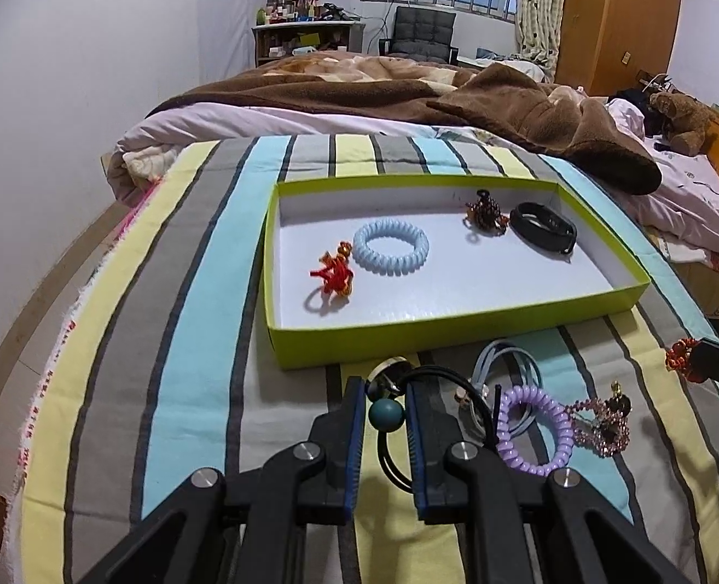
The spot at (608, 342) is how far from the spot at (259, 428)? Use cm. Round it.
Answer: 24 centimetres
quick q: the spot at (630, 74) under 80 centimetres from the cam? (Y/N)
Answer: N
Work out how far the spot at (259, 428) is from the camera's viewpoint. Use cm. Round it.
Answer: 15 centimetres
